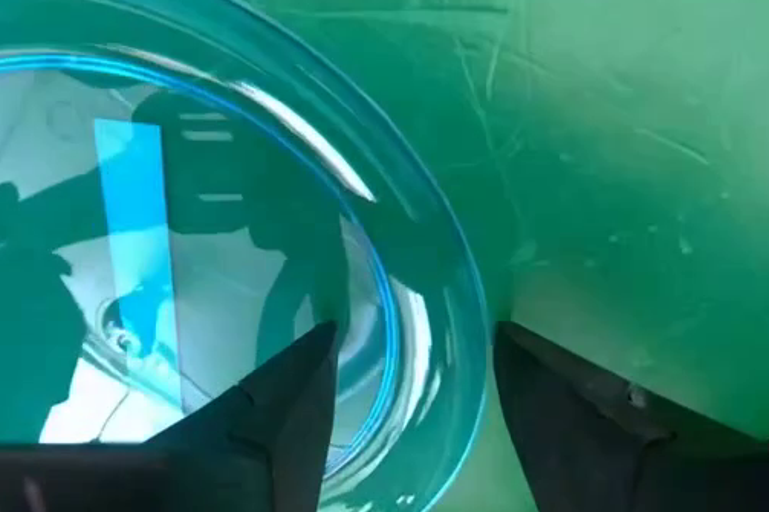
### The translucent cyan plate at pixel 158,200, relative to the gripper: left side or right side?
The answer is left.

